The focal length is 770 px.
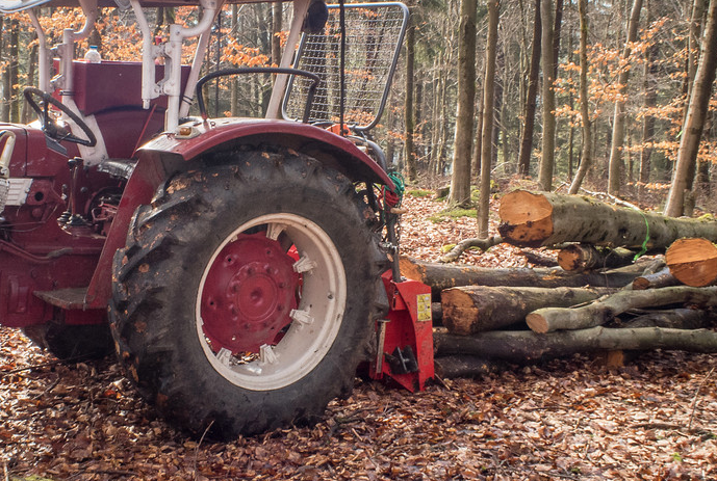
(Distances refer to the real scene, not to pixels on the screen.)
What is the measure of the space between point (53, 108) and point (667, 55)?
68.3 ft

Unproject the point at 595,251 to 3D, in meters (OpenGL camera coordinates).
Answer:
(1.87, -0.08, -6.75)

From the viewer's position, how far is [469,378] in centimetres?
487

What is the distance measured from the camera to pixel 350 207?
3987mm

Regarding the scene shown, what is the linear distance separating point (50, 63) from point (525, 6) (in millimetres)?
24116

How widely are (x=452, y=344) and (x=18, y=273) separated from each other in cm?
262

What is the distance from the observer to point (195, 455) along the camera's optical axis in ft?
11.4

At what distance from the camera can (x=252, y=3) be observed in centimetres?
431

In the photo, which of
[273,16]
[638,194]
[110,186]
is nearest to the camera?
[110,186]

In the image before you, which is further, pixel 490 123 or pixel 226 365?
pixel 490 123

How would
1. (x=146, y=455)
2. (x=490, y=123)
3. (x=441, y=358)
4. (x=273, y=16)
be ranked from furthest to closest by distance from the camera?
(x=490, y=123) > (x=273, y=16) > (x=441, y=358) > (x=146, y=455)

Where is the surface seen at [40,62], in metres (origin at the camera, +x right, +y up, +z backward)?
(-1.76, 0.99, -4.03)

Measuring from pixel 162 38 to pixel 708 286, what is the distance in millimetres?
4455

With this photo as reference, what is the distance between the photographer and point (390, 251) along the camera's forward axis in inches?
180

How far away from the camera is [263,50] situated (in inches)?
406

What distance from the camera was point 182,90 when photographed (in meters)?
3.82

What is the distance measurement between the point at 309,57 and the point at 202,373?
201 centimetres

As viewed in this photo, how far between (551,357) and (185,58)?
2.98m

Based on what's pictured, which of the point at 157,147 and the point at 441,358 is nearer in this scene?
the point at 157,147

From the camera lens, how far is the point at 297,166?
378 centimetres

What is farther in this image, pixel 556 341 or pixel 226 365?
pixel 556 341

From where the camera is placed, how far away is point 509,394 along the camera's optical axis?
4.68m

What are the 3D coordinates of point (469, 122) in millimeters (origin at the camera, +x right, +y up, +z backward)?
(1627, 1838, -12300)
